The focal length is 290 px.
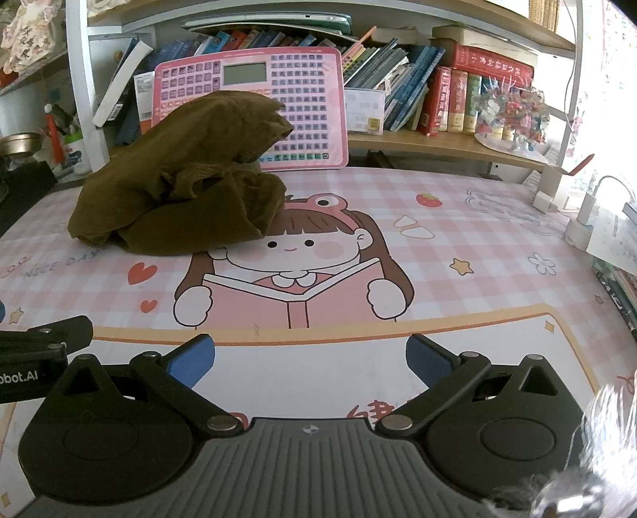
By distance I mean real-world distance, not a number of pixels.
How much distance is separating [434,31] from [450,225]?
0.479 meters

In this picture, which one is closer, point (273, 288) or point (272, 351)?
point (272, 351)

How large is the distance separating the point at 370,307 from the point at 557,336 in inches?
7.36

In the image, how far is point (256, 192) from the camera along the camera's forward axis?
290mm

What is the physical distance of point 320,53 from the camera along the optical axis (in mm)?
395

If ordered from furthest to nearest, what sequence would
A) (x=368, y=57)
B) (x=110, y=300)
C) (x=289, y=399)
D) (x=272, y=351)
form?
(x=368, y=57) → (x=110, y=300) → (x=272, y=351) → (x=289, y=399)

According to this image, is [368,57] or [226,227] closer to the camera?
[226,227]

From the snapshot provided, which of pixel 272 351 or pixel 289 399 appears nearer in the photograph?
pixel 289 399

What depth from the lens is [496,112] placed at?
0.418 metres

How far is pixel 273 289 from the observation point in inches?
9.78

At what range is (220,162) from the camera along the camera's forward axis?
29.6 centimetres

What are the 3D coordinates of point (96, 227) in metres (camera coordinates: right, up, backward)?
(-0.228, 0.041, -0.260)

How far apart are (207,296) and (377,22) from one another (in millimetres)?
619

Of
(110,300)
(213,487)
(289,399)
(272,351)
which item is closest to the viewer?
(213,487)

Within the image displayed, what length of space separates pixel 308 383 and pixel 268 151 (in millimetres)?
355

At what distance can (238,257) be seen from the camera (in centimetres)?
28.1

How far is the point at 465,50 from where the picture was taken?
39.5 cm

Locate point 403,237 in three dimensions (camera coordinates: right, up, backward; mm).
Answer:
(103, 30, -308)

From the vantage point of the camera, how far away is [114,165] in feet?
0.892

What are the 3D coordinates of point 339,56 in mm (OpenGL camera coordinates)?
(52, 343, -399)

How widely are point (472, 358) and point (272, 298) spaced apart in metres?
0.180

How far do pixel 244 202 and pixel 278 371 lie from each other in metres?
0.164

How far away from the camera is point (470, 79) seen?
467 millimetres
